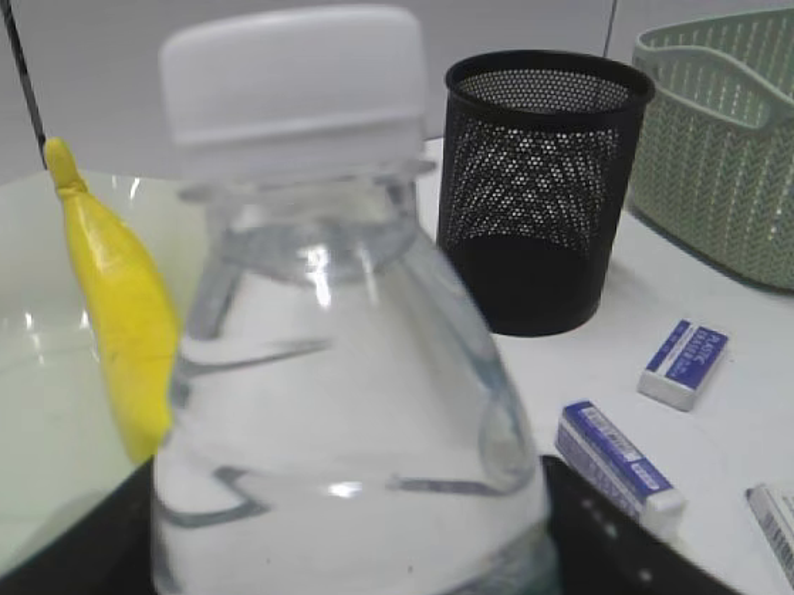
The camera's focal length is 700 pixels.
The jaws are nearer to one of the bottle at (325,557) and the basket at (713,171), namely the bottle.
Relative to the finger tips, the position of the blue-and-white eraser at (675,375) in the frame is higher.
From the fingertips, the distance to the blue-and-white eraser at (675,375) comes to 8 in.
